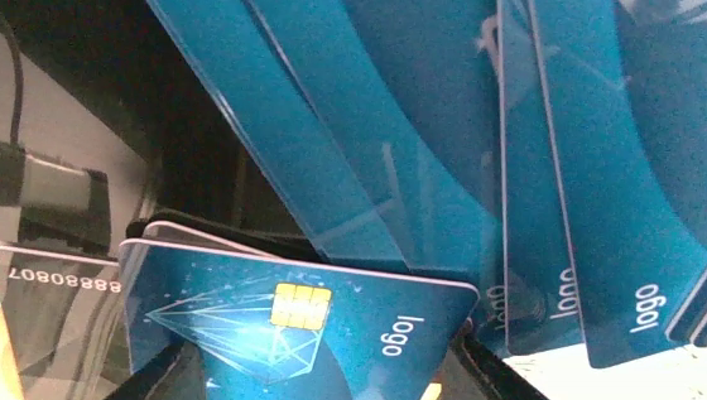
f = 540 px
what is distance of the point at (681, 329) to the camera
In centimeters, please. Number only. 9.2
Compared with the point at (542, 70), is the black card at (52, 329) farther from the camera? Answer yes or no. Yes
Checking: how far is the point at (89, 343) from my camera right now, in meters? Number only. 0.091
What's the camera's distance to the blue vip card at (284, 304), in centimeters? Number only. 8.3
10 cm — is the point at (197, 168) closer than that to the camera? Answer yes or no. Yes
